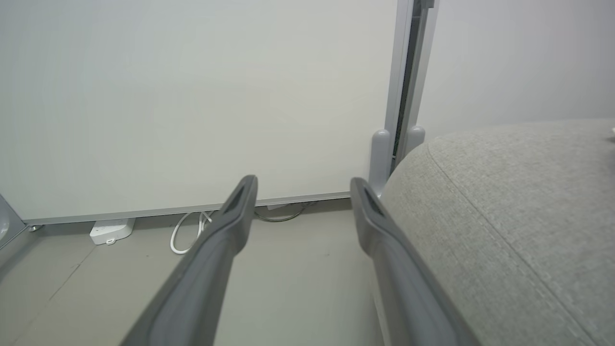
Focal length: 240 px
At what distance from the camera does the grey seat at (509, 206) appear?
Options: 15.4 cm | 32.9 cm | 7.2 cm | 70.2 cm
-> 15.4 cm
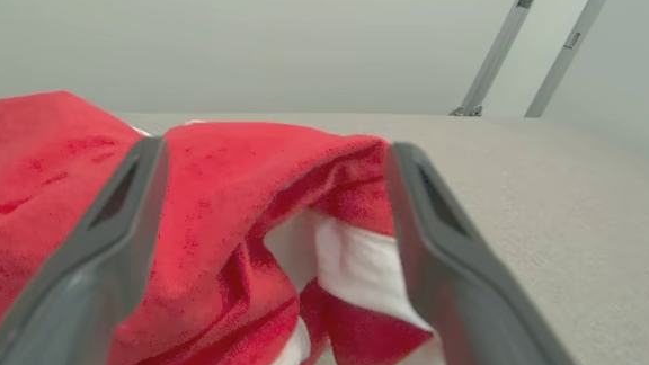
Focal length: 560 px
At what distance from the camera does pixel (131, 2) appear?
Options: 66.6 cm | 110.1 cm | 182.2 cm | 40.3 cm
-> 66.6 cm
